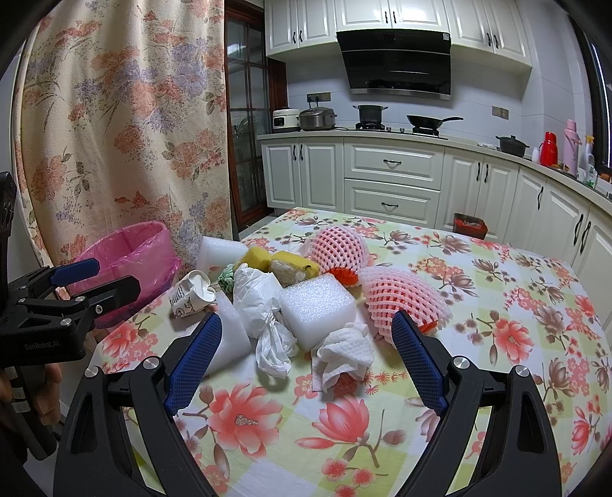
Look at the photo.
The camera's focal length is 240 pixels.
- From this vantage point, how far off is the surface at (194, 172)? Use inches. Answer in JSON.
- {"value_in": 24.5}
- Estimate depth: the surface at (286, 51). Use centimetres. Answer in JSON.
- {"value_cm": 154.9}
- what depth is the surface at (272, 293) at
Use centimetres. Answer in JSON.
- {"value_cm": 26.6}
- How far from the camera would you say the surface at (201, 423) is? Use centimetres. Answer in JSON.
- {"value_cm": 16.9}
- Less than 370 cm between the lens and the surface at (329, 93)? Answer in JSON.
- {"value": true}
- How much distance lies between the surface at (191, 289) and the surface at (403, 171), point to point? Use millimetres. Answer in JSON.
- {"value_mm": 1612}
